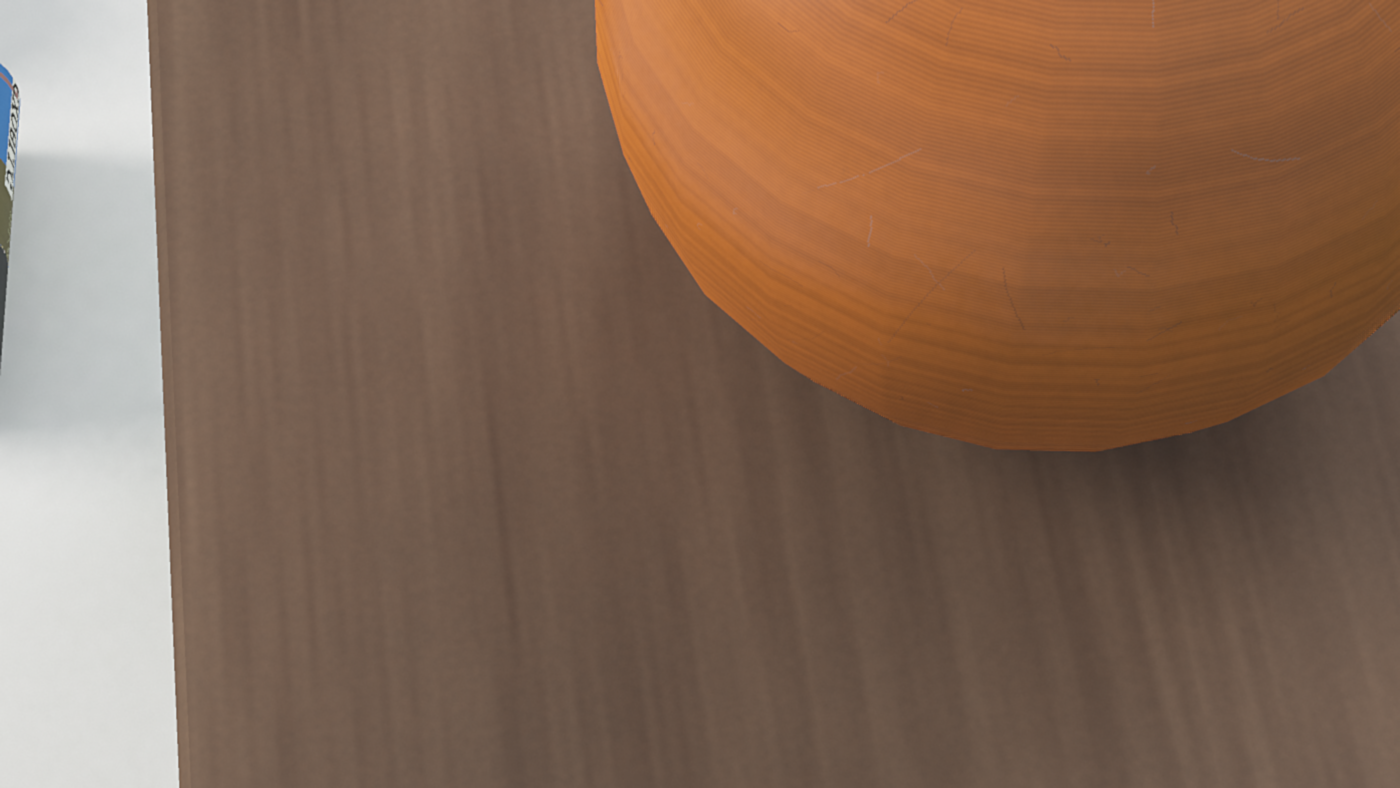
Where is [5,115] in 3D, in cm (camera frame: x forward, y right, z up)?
(55.9, -12.0, 4.8)

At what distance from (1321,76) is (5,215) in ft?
1.219

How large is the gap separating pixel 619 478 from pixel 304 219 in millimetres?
37

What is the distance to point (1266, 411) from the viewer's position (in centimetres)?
26.3

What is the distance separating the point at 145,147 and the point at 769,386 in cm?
33.8

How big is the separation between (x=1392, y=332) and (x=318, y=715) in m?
0.093

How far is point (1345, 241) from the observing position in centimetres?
22.2

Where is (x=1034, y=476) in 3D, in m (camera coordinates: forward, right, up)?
(0.259, 0.027, -0.007)

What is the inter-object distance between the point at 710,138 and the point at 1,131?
352 millimetres

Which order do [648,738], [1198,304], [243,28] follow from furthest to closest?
[243,28] → [648,738] → [1198,304]

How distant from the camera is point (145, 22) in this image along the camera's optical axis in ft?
1.965

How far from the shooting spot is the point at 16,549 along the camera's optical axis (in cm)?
53.5

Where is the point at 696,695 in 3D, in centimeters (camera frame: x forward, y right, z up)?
(24.8, 0.0, -2.3)

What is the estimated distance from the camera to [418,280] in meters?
0.270

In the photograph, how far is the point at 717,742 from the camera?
0.806 feet

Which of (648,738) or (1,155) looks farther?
(1,155)

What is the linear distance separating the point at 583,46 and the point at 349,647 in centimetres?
6.3

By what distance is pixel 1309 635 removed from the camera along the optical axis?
0.251 meters

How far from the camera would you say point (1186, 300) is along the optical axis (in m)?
0.221

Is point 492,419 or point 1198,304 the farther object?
point 492,419

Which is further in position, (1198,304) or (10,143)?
(10,143)

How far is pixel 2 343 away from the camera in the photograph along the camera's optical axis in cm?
54.2

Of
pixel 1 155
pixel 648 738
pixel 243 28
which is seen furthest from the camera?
pixel 1 155
